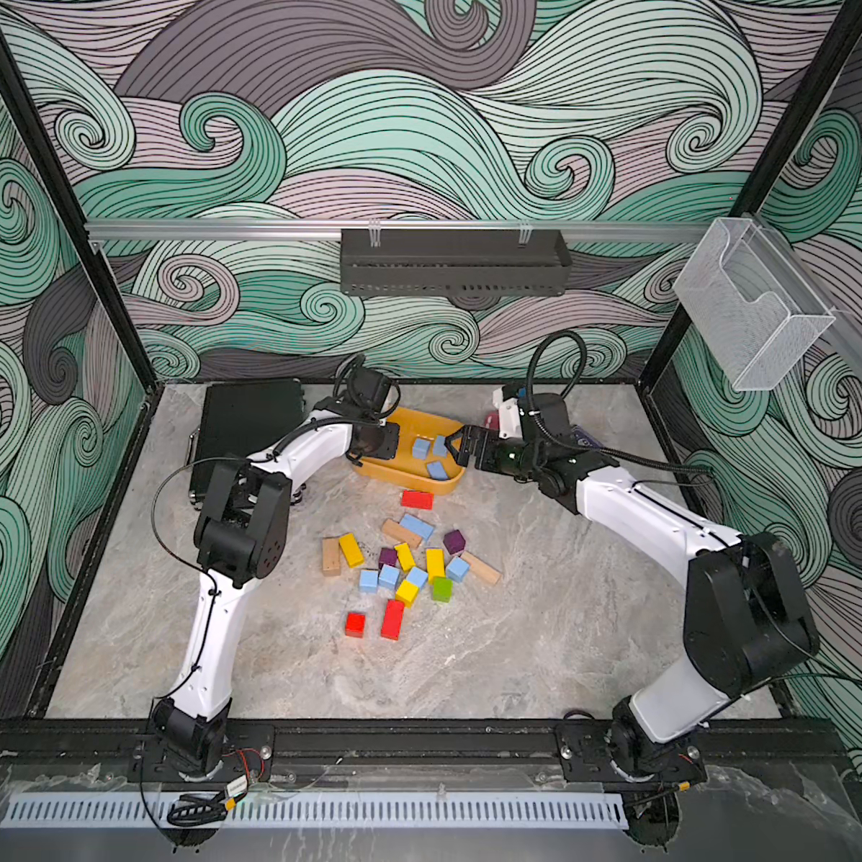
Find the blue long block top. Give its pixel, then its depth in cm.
(417, 525), 98.0 cm
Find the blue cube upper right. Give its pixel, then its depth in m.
(458, 568), 0.912 m
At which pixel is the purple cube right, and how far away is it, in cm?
(454, 541), 96.4 cm
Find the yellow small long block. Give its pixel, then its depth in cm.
(405, 558), 94.0 cm
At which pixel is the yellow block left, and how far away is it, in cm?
(349, 543), 96.1 cm
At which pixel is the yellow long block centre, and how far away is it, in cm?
(435, 562), 93.7 cm
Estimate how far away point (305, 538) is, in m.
0.98
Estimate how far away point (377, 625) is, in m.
0.87
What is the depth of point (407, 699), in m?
0.80
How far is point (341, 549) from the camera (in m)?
0.94
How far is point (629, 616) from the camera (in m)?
0.88
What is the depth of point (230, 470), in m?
0.60
